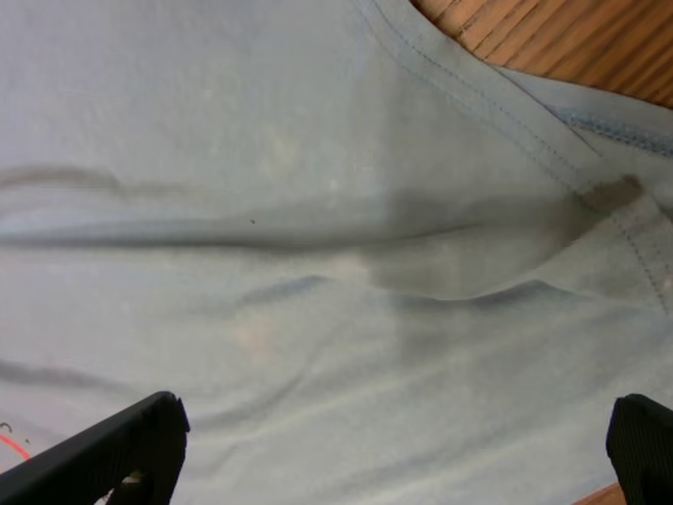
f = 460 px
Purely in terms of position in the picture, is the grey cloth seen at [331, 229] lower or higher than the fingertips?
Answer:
In the picture, the grey cloth seen at [331, 229] appears higher than the fingertips.
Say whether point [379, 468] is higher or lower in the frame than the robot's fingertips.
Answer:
In the frame, point [379, 468] appears lower than the robot's fingertips.
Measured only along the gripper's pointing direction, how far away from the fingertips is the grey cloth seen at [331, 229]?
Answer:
It's 11.2 centimeters.
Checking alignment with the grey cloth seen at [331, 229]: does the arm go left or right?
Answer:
Easy: left.
